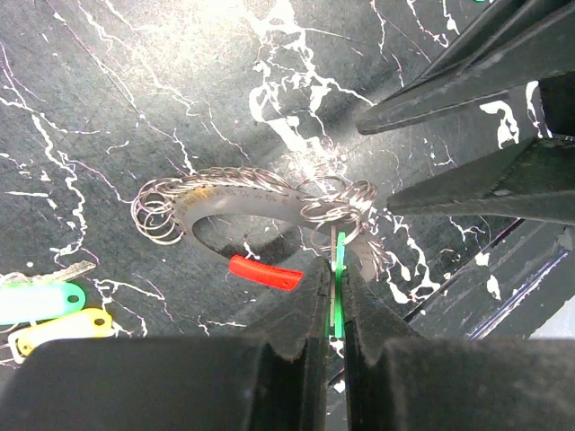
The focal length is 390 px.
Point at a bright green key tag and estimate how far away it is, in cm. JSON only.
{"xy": [22, 303], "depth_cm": 21.6}
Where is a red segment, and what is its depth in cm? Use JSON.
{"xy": [280, 278], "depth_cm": 24.3}
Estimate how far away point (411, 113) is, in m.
0.129
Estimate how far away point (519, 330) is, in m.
0.383
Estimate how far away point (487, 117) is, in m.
0.306
